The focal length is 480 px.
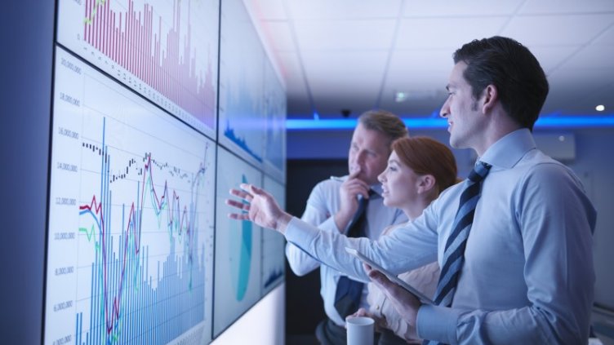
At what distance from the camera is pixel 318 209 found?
7.80ft

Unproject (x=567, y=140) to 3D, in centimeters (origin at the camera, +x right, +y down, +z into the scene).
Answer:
(305, -37, 567)

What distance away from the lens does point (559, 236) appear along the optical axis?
3.20 feet

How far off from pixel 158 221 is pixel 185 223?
0.21 m

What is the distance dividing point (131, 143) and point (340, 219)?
1161 mm

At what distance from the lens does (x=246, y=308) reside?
2410mm

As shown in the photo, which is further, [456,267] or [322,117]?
[322,117]

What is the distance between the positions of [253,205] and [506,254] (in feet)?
2.78

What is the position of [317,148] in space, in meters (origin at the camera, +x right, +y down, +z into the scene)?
(0.13, -0.29, 5.98)

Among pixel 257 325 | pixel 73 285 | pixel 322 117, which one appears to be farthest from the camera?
pixel 322 117

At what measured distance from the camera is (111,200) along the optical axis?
1.03 meters

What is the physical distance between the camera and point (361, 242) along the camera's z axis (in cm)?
159

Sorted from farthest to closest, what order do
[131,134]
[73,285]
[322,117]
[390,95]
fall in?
1. [322,117]
2. [390,95]
3. [131,134]
4. [73,285]

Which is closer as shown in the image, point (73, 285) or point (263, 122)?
point (73, 285)

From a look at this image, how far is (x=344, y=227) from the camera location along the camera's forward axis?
6.99 ft

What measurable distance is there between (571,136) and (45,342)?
239 inches

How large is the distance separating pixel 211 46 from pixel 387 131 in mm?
874

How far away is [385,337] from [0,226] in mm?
1265

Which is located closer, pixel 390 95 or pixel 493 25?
pixel 493 25

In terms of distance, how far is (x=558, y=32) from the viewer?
3.06m

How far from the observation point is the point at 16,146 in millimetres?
736

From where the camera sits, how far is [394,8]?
275cm

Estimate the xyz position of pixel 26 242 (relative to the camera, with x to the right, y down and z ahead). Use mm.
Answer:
(-437, 109, 754)
